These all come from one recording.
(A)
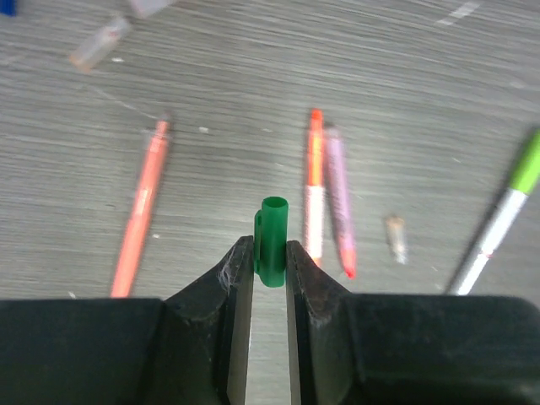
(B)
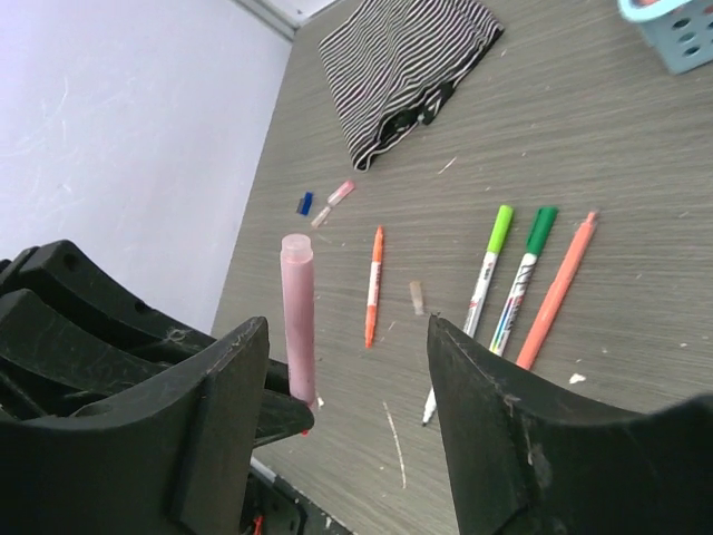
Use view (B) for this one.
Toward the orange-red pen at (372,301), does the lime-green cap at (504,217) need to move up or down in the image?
down

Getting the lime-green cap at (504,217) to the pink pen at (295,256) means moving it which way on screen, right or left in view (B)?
left

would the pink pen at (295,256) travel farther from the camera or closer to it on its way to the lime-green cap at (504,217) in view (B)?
farther

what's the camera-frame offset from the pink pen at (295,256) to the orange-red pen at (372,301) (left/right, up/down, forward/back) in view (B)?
right by 4.2 centimeters, down by 3.6 centimeters, forward by 32.0 centimeters

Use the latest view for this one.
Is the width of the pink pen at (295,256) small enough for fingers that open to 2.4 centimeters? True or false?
true

